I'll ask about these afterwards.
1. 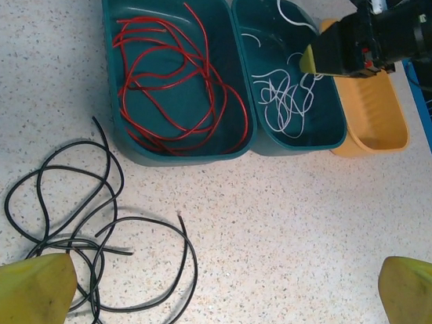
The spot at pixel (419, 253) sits 0.541 m from the camera.
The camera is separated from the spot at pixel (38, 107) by 0.317 m.
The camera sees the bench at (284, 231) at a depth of 0.416 m.
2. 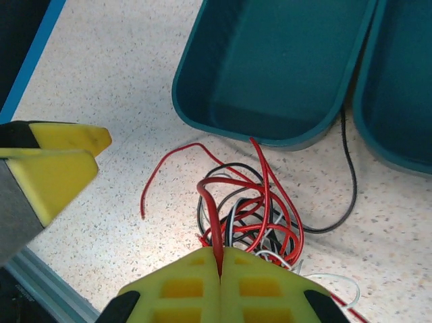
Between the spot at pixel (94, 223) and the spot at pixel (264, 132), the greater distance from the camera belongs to the spot at pixel (94, 223).
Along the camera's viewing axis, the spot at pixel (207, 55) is 0.298 m out.
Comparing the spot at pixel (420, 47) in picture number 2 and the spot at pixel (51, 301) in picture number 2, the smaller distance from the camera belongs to the spot at pixel (420, 47) in picture number 2.
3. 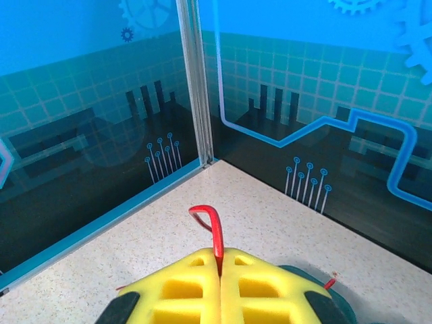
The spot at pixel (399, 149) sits 0.477 m from the camera.
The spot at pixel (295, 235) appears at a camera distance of 0.630 m.
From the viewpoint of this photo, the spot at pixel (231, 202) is 0.738 m away.
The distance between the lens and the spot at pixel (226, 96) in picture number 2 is 0.313 m.
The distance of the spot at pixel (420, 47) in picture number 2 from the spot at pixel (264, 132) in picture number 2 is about 0.161 m.
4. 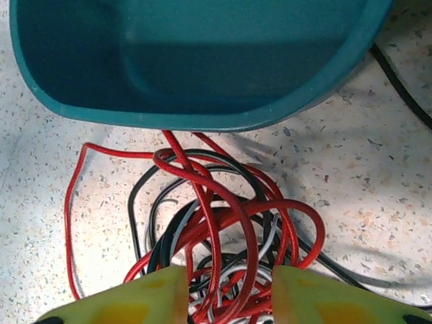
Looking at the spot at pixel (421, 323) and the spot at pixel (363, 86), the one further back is the spot at pixel (363, 86).
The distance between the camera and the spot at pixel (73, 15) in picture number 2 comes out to 0.497 m.
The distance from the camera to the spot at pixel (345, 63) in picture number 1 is 0.336 m.
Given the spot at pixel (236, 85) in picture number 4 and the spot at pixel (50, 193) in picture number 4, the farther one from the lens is the spot at pixel (50, 193) in picture number 4.
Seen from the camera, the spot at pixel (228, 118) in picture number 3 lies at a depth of 0.786 m.
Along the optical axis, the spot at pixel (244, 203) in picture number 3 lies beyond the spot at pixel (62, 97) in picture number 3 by 0.167 m.
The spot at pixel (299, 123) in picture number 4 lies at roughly 0.158 m from the camera.
